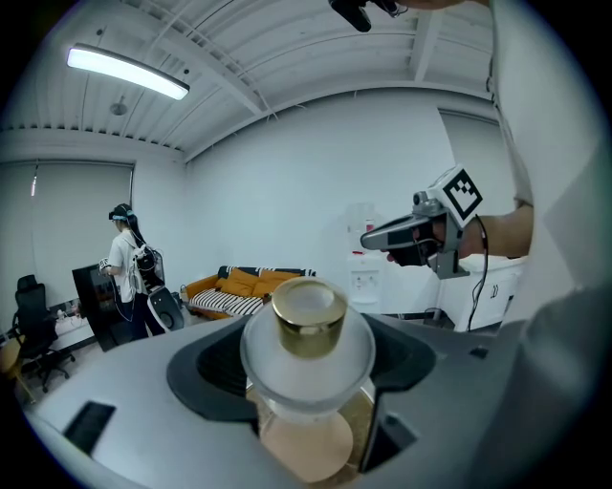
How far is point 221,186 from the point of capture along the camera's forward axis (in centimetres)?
208.9

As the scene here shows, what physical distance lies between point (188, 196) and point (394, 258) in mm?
3542

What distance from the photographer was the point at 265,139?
5.685 feet

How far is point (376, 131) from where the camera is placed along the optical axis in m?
1.294

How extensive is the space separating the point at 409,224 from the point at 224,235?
2.503 meters

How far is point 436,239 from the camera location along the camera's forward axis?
0.181 meters

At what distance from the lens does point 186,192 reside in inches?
94.02

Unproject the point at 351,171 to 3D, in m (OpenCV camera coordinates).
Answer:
(0.503, -0.813, 1.462)

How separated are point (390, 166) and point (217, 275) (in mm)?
2882

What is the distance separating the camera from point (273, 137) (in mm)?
1691

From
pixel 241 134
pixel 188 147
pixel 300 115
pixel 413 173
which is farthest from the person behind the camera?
pixel 188 147

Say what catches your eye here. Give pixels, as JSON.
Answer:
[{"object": "container", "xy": [309, 351]}]

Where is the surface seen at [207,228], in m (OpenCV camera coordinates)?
(-1.768, -0.287, 2.312)

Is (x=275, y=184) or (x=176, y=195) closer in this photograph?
(x=275, y=184)

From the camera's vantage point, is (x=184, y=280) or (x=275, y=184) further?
(x=184, y=280)

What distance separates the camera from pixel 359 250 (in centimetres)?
131.8

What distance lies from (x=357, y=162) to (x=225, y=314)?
7.350 ft

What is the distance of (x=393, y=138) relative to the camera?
1247 mm
